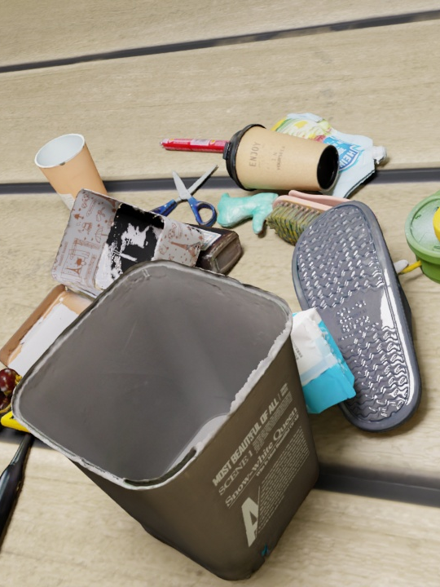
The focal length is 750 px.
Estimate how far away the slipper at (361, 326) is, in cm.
80.2
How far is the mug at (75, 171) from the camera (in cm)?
111.4
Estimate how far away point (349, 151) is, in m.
1.038
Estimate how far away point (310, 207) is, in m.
0.906
